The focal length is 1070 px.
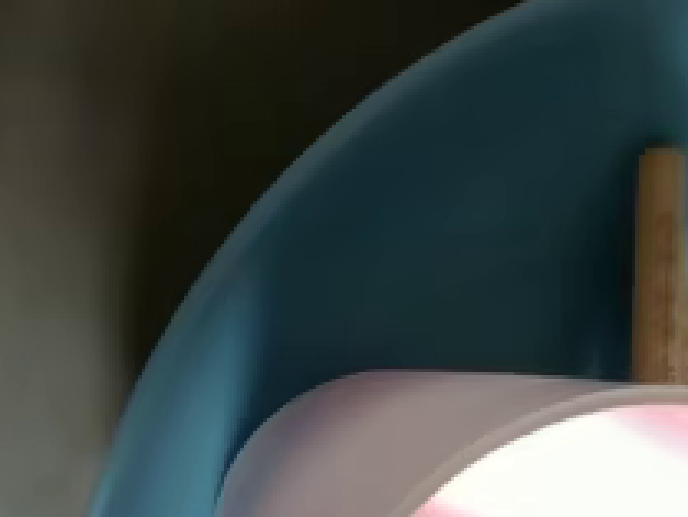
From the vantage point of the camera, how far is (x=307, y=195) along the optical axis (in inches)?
5.34

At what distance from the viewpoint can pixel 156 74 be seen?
176mm

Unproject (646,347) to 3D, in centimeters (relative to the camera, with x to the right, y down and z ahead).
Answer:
(5.0, 1.5, 18.6)

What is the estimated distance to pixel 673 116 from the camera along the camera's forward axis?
185 millimetres

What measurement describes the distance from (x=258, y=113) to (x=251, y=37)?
0.040 ft

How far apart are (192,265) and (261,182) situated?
0.059 ft

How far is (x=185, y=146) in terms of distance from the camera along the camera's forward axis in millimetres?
178

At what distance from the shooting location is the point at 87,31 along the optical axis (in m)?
0.172

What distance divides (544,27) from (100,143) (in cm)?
7.1

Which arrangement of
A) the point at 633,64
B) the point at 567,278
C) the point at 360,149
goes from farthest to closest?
the point at 567,278, the point at 633,64, the point at 360,149

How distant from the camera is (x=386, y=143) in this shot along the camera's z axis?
0.477 ft

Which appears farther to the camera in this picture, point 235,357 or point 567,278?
point 567,278

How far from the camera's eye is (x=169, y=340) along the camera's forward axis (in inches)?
5.02

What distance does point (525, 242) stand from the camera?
0.625ft

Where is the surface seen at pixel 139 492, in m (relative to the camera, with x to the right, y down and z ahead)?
(-0.027, 0.031, 0.138)

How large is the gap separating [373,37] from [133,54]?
1.62 inches

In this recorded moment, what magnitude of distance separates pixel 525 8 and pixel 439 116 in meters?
0.019

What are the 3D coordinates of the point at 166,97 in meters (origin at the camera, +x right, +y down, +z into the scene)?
(-0.029, -0.026, 0.176)

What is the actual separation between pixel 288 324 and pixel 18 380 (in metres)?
0.046

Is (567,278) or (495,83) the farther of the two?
(567,278)

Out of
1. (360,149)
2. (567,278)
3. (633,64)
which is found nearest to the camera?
(360,149)

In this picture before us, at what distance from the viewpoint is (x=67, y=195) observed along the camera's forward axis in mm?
172

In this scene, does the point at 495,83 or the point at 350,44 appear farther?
the point at 350,44
